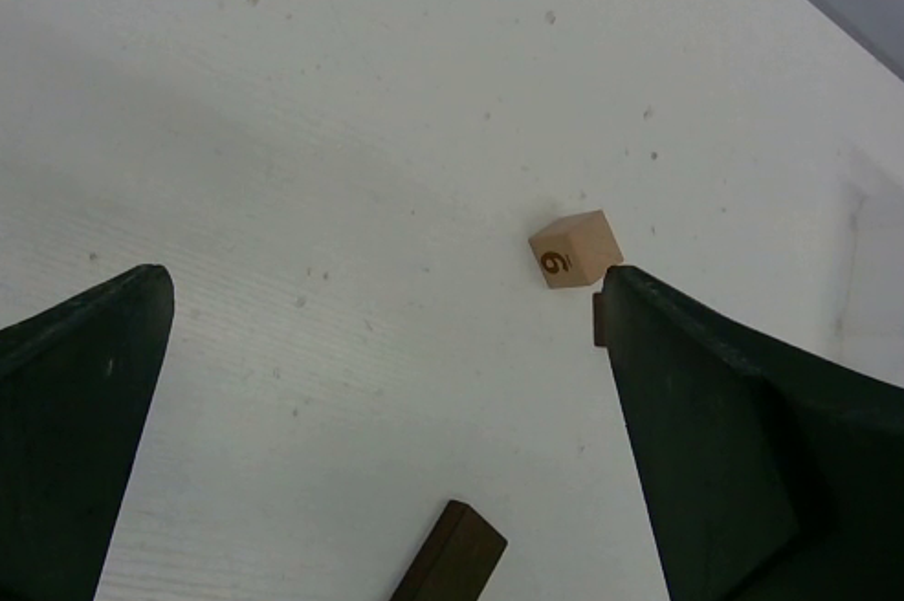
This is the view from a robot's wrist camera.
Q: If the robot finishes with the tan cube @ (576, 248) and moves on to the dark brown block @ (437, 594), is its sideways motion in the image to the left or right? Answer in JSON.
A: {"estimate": "left"}
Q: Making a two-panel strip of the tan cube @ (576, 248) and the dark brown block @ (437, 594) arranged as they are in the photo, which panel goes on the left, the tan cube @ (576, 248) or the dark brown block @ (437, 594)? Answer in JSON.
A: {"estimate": "the dark brown block"}
